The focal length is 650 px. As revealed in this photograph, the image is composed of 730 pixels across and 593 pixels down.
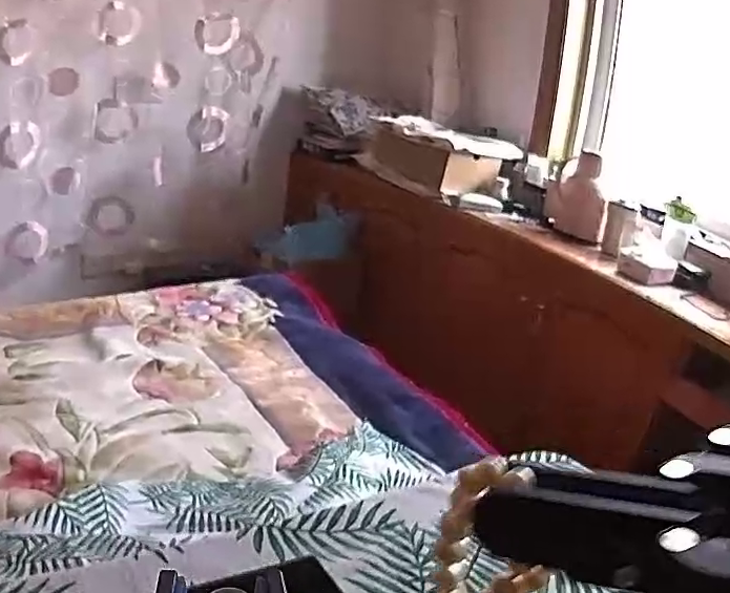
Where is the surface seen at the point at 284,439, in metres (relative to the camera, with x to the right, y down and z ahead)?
(-0.122, 0.217, 0.960)

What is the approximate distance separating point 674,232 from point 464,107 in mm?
902

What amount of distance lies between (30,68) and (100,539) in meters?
1.564

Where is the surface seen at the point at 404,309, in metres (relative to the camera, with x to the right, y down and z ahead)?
(0.118, 0.035, 1.921)

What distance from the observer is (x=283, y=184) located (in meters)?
2.313

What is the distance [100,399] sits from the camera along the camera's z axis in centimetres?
97.7

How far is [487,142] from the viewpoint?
191.0 centimetres

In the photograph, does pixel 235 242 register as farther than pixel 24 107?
Yes

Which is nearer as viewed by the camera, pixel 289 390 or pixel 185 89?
pixel 289 390

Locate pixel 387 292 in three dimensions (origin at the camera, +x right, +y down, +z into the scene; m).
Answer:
(0.068, -0.014, 1.975)

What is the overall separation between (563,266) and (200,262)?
123.6 centimetres

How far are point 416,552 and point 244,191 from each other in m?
1.957

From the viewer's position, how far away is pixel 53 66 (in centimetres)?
169.8

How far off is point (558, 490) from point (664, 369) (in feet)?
4.283

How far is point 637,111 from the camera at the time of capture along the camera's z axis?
1844 mm

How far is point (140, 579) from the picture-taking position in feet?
0.997

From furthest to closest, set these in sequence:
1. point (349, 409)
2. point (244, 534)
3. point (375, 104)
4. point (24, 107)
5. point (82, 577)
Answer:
point (375, 104) > point (24, 107) > point (349, 409) > point (244, 534) > point (82, 577)

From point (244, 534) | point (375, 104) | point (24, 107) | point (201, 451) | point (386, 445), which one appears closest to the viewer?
point (244, 534)

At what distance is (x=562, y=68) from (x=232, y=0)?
1.055 meters

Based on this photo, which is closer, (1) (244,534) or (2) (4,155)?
(1) (244,534)

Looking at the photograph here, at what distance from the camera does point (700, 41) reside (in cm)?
161.8

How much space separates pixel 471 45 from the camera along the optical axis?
214.5cm

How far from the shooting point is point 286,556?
34.9cm
